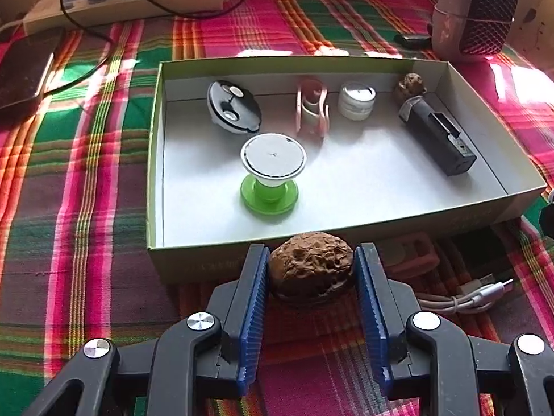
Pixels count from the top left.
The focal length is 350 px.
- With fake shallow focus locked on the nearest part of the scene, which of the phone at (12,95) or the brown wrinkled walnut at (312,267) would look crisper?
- the brown wrinkled walnut
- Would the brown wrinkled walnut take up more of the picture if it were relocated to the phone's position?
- no
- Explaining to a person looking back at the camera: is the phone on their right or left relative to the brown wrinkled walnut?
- right
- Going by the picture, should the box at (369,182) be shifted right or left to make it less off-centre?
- left
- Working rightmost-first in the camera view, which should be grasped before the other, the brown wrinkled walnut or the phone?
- the brown wrinkled walnut
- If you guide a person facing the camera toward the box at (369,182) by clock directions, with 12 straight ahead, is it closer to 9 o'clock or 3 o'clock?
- 9 o'clock
